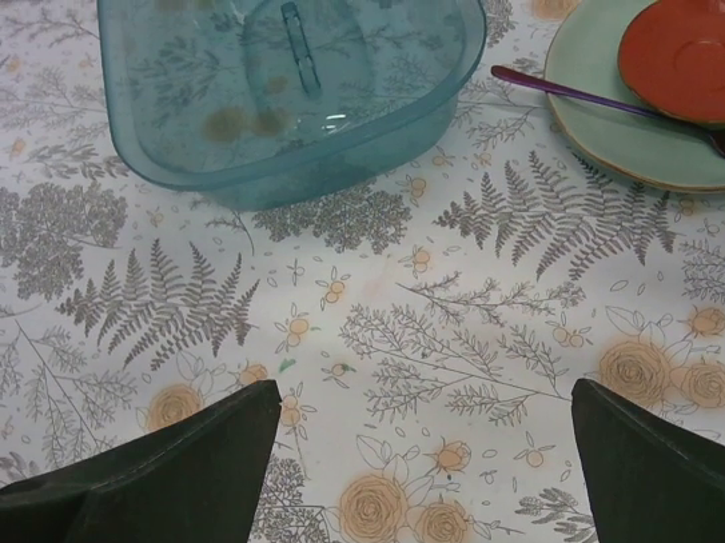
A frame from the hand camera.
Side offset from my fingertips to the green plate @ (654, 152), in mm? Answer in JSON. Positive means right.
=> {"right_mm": 151}
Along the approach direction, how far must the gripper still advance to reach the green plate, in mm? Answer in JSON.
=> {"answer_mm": 229}
